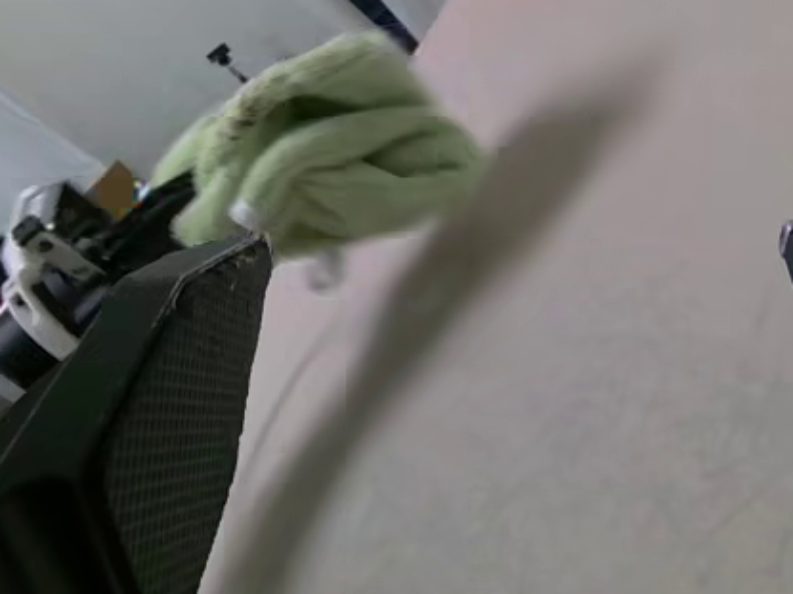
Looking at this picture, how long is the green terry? Roughly 5.0 inches.
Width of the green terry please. Roughly 3.4 inches.
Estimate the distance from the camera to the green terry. Roughly 13.2 inches.
